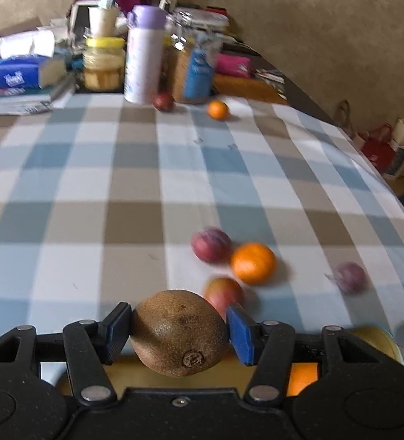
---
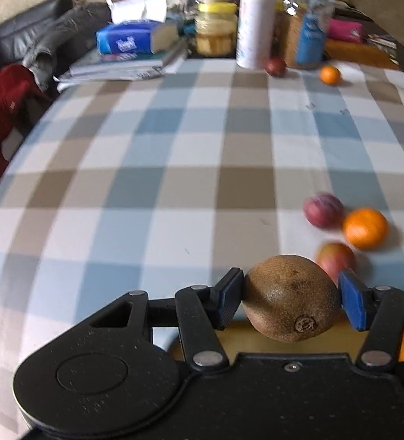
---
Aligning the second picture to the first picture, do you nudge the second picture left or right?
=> Left.
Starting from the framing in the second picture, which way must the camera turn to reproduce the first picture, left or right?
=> Right.
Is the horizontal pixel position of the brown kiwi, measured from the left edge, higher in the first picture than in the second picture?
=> No.
